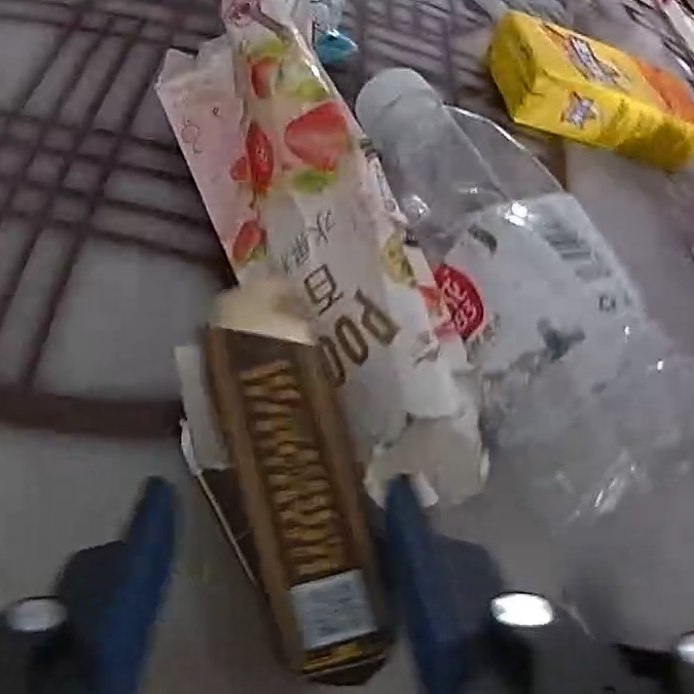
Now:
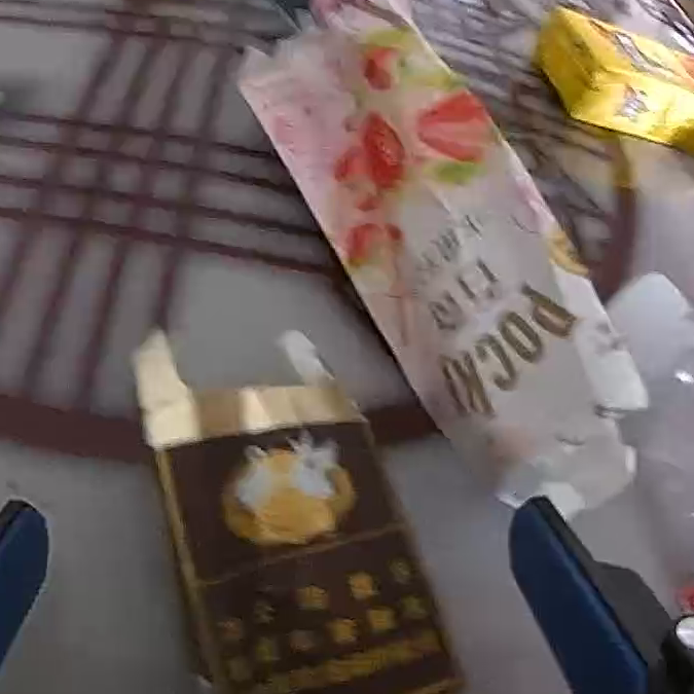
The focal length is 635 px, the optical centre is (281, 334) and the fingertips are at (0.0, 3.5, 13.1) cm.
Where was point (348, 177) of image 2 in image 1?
[243, 176]
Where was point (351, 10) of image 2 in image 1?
[246, 20]
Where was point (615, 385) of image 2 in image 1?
[427, 394]
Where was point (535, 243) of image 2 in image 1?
[370, 252]
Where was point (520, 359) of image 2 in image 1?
[349, 361]
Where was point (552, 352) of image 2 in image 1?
[376, 357]
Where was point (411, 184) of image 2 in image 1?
[276, 189]
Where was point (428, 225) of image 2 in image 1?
[286, 229]
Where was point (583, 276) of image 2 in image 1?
[411, 286]
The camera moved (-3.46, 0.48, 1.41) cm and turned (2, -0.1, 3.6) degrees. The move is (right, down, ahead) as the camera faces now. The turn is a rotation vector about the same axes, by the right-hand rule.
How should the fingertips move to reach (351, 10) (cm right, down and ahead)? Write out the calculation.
Match in image 1: (246, 20)
Lens distortion: too large to triangulate
Depth by eye ~ 16.3 cm
Right of the camera ~ 2.0 cm
Down from the camera ~ -9.2 cm
Offset = (right, down, depth) - fingertips = (2.0, -9.2, 16.3) - (0.0, 3.5, 13.1) = (2.0, -12.7, 3.2) cm
Would closing now pinch that exact spot? no
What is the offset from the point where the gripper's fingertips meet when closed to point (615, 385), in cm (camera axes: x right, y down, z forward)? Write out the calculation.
Match in image 1: (427, 394)
Lens distortion: too large to triangulate
Depth by eye ~ 11.2 cm
Right of the camera ~ 6.6 cm
Down from the camera ~ 1.0 cm
Offset = (right, down, depth) - fingertips = (6.6, 1.0, 11.2) - (0.0, 3.5, 13.1) = (6.6, -2.5, -1.9) cm
Would closing now pinch that exact spot? no
